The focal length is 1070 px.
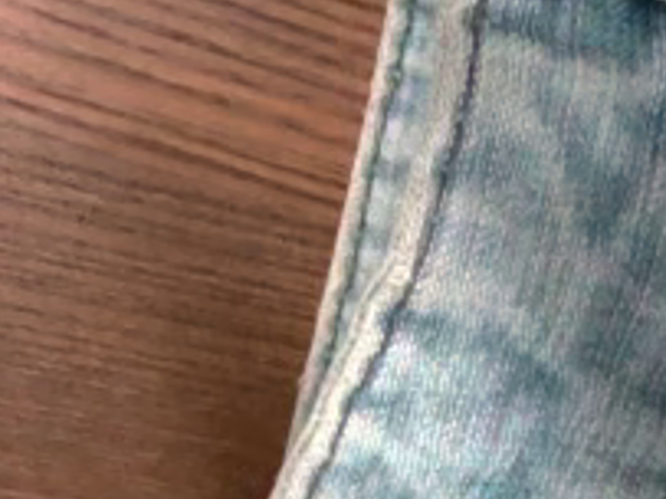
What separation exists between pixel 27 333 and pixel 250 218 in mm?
36

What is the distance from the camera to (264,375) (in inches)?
6.16

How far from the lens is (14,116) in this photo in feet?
0.480

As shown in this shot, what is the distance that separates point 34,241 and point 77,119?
18 millimetres

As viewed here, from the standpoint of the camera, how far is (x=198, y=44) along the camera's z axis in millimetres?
143

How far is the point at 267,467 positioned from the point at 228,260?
0.108 feet

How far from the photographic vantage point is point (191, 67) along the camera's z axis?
0.144 meters

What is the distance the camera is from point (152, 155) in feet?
0.484

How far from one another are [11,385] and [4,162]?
0.033m

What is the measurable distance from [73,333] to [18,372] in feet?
0.034

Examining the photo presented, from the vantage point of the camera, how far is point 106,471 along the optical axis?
16.1cm

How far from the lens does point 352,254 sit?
14.6cm

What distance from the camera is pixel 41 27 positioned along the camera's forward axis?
0.143 m

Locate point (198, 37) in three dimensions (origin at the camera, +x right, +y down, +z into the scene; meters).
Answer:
(-0.017, -0.027, 0.143)

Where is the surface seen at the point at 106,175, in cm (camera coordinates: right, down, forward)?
(-3.0, -1.0, 14.8)

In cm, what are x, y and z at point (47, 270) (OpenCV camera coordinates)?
(-3.9, 0.3, 15.2)

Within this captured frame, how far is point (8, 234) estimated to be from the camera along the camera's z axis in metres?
0.151
